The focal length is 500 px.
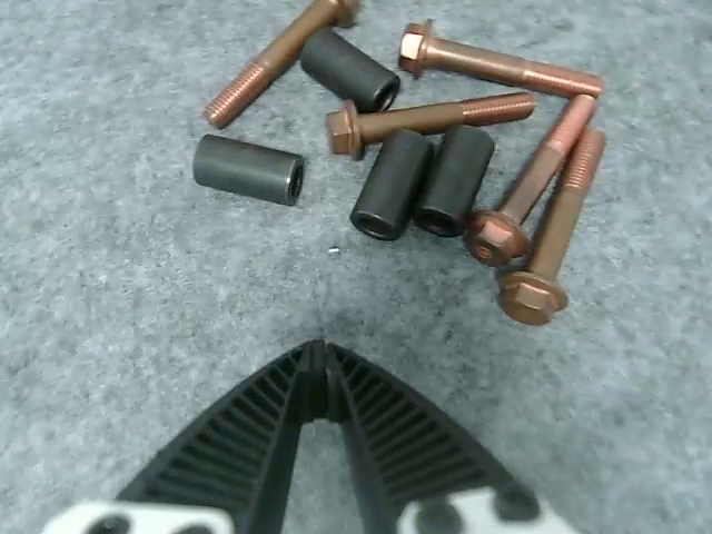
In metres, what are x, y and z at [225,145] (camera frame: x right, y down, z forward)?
(-0.043, -0.040, 0.166)

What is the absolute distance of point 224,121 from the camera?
0.18 meters

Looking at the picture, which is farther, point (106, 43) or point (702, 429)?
point (106, 43)

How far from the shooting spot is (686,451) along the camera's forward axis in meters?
0.15

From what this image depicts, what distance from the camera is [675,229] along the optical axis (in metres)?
0.17

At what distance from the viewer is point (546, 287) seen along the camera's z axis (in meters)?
0.15

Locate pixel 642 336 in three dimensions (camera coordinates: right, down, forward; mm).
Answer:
(91, 22, 160)

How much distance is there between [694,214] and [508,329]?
78 millimetres

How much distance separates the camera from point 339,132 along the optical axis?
0.550 feet

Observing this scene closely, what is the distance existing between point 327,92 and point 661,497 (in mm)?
172

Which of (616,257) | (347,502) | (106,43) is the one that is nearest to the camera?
(347,502)

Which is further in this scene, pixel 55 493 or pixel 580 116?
pixel 580 116

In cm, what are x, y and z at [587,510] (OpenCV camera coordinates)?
(6.7, 7.0, 14.4)

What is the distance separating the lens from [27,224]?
0.578 feet

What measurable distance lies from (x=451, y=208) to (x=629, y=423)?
3.30 inches

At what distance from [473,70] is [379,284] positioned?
87mm

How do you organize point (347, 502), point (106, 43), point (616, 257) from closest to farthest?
point (347, 502), point (616, 257), point (106, 43)

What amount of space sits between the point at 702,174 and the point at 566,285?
0.07 metres

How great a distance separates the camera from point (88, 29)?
20.4cm

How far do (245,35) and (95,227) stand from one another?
95mm

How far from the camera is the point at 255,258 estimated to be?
171mm

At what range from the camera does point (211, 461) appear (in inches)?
3.45

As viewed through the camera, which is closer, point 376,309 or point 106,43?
point 376,309
